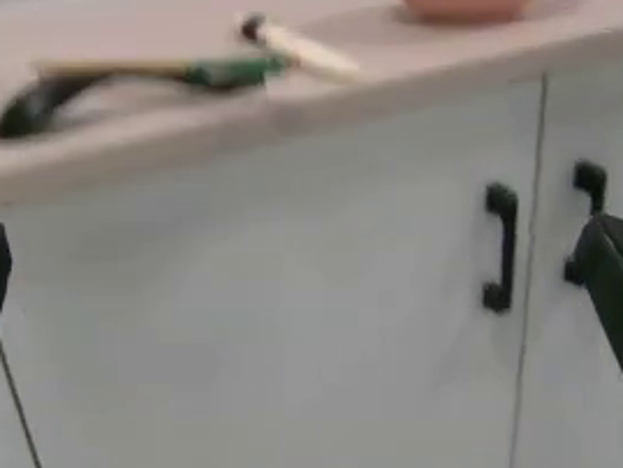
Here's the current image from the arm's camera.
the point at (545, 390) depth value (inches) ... 27.0
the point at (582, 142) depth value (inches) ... 23.5
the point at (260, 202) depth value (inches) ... 19.0
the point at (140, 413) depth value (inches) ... 19.6
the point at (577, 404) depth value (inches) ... 28.2
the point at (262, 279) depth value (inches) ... 19.8
